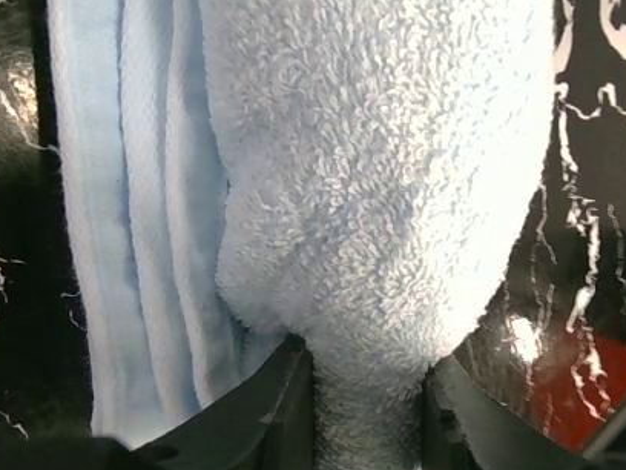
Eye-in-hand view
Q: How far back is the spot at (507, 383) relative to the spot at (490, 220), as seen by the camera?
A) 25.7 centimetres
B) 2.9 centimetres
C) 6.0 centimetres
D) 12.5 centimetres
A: D
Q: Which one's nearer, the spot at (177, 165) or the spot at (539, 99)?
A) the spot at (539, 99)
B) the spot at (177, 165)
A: A
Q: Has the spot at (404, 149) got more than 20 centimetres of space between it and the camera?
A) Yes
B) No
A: B
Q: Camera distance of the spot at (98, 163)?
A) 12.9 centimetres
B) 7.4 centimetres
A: A
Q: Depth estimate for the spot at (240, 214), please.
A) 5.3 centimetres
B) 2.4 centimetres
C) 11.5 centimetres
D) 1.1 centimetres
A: C
